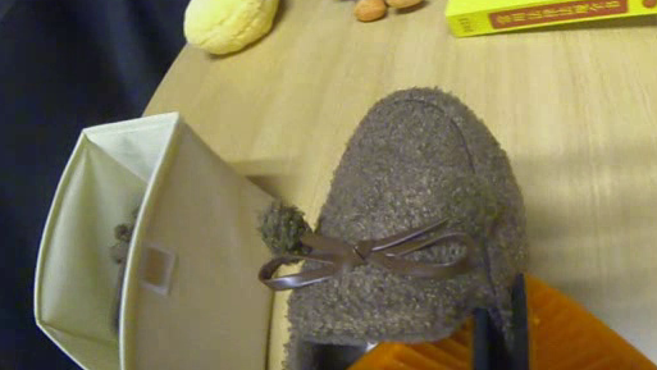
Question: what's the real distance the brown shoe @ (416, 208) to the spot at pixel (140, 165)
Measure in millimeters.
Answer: Around 369 millimeters

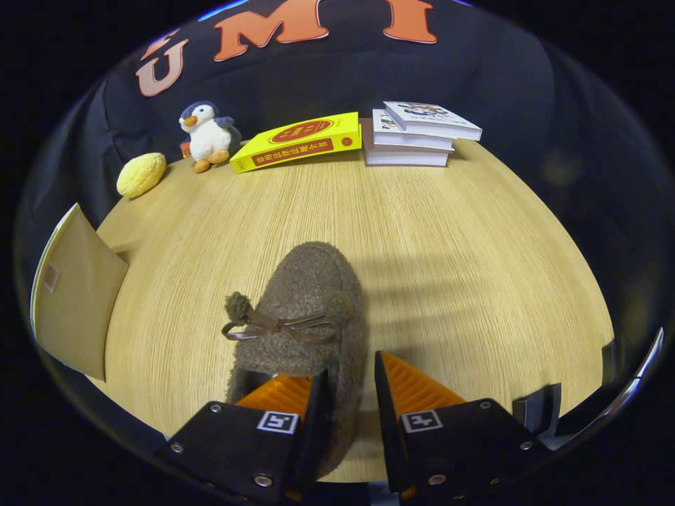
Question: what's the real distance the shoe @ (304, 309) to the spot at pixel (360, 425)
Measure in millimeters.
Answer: Around 122 millimeters

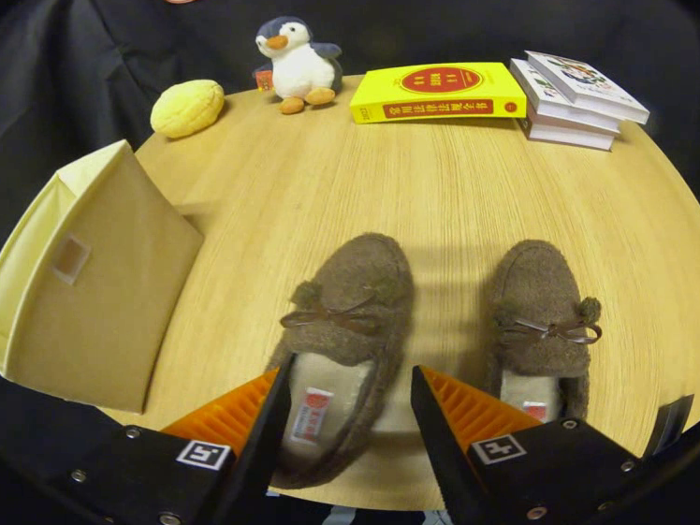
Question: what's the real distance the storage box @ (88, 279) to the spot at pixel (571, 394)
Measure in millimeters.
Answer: Around 368 millimeters

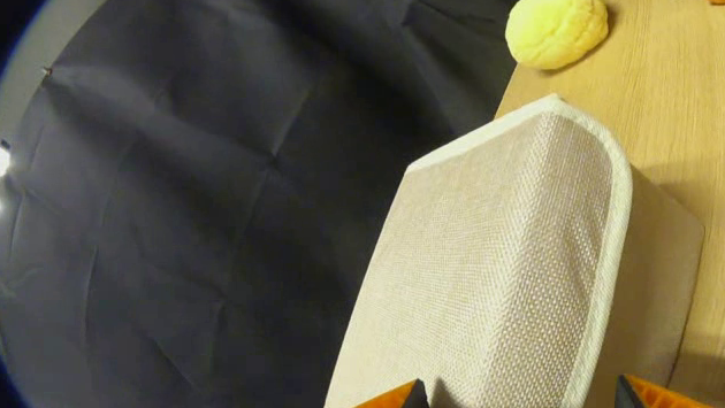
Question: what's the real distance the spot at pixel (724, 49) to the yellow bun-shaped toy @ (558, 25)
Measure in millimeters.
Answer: Around 234 millimeters

